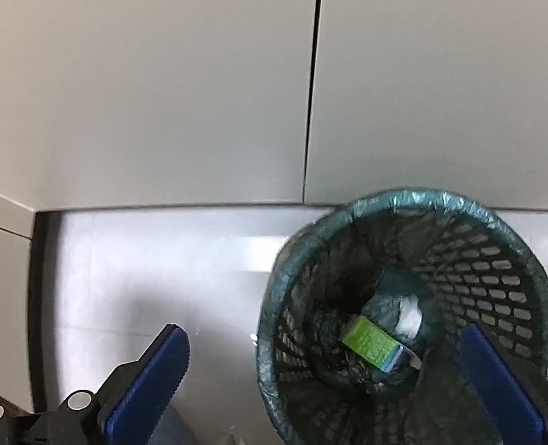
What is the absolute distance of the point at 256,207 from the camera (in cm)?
54.8

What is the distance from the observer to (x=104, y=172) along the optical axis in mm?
341

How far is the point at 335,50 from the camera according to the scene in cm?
17.0

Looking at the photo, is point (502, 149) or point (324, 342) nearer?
point (502, 149)

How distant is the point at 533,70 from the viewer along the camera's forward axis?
0.151m

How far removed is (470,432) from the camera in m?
0.265

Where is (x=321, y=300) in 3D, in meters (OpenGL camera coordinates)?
(0.068, -0.113, -0.497)

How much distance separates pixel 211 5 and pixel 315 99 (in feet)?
0.325

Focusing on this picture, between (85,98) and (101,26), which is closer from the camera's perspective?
(101,26)

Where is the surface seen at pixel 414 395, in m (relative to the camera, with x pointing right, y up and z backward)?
(0.178, -0.229, -0.392)

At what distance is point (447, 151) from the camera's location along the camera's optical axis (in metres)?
0.274

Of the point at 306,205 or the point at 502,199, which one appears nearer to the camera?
the point at 502,199

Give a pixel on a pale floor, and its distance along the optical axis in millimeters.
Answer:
(167, 271), 540 millimeters

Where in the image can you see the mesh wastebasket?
(406, 345)

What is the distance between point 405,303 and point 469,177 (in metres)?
0.231

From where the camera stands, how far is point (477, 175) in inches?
12.45

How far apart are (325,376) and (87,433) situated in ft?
1.453

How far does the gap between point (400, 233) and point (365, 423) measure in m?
0.231

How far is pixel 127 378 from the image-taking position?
0.080 m
